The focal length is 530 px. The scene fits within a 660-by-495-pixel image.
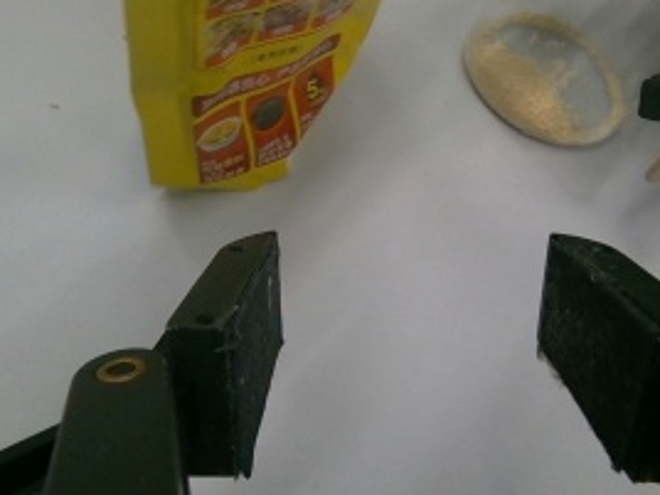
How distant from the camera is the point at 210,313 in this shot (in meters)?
0.077

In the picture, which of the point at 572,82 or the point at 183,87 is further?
the point at 572,82

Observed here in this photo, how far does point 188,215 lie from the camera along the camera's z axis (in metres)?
0.177

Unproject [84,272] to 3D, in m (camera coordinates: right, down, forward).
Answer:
(-0.073, 0.007, 0.162)

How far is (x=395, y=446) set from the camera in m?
0.155

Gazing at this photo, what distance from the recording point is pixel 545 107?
0.226 m

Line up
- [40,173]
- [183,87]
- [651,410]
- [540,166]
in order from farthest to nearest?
1. [540,166]
2. [40,173]
3. [183,87]
4. [651,410]

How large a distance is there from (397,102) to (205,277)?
0.149 meters

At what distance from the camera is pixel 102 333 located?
15.5cm

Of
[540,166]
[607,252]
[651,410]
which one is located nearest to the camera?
[651,410]

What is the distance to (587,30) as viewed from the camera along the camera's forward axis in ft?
0.839

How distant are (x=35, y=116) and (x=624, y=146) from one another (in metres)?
0.232

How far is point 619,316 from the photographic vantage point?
0.076 meters

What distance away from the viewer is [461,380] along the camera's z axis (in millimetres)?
168

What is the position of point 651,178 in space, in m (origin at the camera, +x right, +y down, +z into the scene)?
(0.121, -0.026, 0.195)

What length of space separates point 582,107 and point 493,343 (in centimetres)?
12.6

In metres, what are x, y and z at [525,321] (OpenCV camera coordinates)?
(0.068, 0.026, 0.182)

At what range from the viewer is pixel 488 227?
19.6cm

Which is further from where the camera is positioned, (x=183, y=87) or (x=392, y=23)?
(x=392, y=23)

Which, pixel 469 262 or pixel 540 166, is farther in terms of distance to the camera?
pixel 540 166

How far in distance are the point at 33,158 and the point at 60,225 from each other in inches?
1.03

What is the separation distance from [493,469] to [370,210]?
9.4 cm

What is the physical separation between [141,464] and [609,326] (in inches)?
2.67
